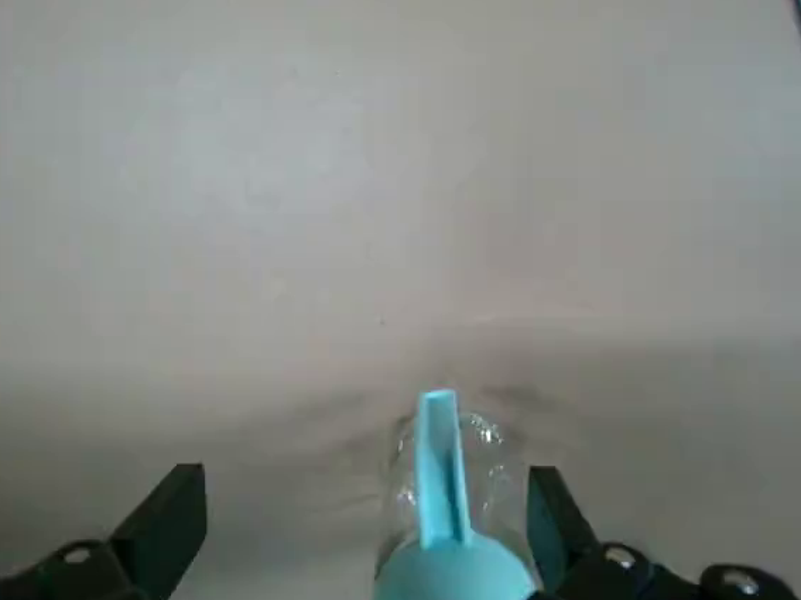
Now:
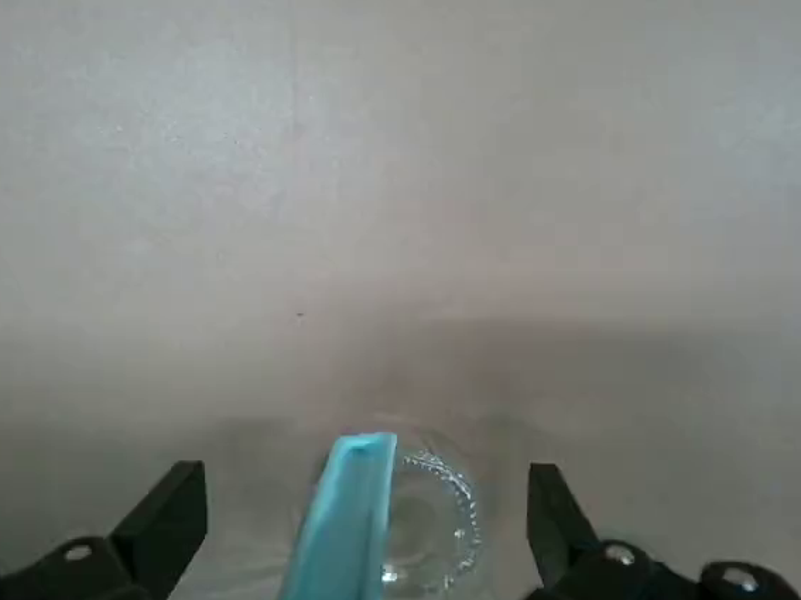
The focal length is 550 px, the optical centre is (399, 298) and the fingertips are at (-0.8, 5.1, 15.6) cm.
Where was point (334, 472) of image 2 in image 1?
[417, 414]
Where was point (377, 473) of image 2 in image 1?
[449, 418]
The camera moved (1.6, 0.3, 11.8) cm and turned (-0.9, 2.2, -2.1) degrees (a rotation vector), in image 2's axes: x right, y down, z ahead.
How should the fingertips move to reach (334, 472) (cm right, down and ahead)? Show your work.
Same point in image 1: (417, 414)
Lens distortion: small
Corrected for the turn = (417, 414) rotated by (0.9, -2.2, 2.1) degrees = (392, 405)
Disparity in y = 405 - 472 = -67 px
Pixels from centre = 405 - 298 = 107 px
Depth = (focal length * move down - pixels from centre * move ahead) / disparity = (550 * 0.3 - 107 * 11.8) / (-67) = (165 - 1262.6) / (-67) = -1097.6 / (-67) = 16.4 cm
Right of the camera = (x - centre x) * depth / focal length = (334 - 399) * 16.4 / 550 = -1.9 cm
Down from the camera = (y - centre y) * depth / focal length = (472 - 298) * 16.4 / 550 = 5.2 cm
Offset = (right, down, depth) - fingertips = (-1.9, 5.2, 16.4) - (-0.8, 5.1, 15.6) = (-1.1, 0.1, 0.8) cm
Is that point where the fingertips would close? maybe
